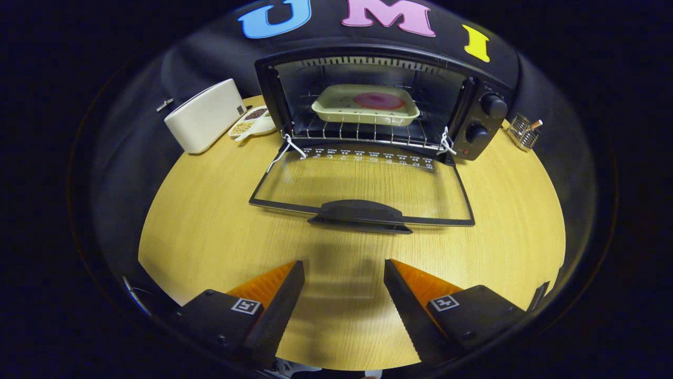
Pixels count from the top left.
<question>Estimate the camera's range to the surface at <480, 132>. Report lengths in mm.</question>
<answer>165 mm</answer>
<question>What depth does the camera see the round wooden table at <200, 226> at? Report lengths in mm.</question>
<answer>219 mm</answer>
<question>How much distance separates the camera from the cream tray at <336, 110>? Report lengths in mm.</question>
<answer>215 mm</answer>
<question>So how far away from us is the surface at <332, 303> in this picture? Report lengths in mm.</question>
<answer>157 mm</answer>
<question>What is the depth value of the surface at <397, 93>? Report lengths in mm.</question>
<answer>238 mm</answer>
